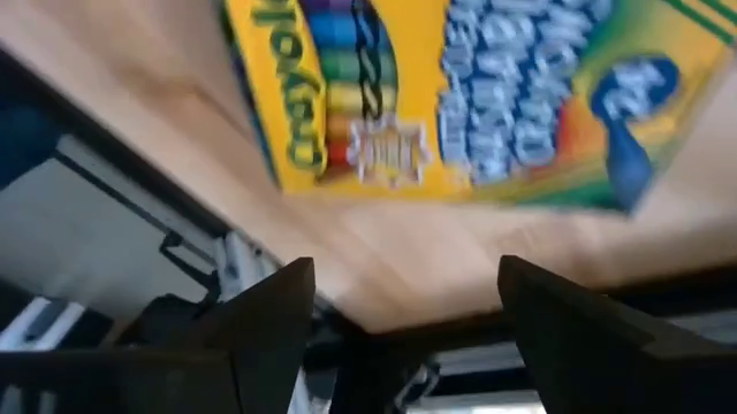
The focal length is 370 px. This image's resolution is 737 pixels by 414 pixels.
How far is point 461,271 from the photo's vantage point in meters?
0.172

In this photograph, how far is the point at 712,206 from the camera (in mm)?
124

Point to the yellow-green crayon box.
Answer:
[462, 93]

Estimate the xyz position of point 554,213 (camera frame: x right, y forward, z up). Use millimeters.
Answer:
(66, 137, -2)

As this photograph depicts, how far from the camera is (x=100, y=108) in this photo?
138 millimetres

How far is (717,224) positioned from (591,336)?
102mm

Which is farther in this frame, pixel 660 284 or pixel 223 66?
pixel 660 284

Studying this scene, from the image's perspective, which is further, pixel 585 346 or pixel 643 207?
pixel 643 207

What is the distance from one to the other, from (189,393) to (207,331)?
0.016 meters

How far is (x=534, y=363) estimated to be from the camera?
86 mm

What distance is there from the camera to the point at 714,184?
11.8cm

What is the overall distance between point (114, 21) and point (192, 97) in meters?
0.029

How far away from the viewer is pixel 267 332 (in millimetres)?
71

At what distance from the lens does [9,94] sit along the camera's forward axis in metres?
0.140

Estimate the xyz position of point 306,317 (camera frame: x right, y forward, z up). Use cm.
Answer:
(-1.8, 9.5, -2.8)

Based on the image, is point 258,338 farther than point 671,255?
No

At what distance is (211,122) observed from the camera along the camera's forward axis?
13.4cm

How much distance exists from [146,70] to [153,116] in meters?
0.019
